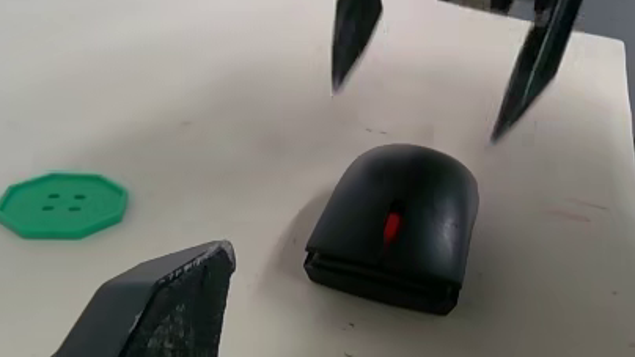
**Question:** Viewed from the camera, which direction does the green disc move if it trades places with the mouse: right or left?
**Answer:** Right

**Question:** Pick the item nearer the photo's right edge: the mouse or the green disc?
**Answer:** The mouse

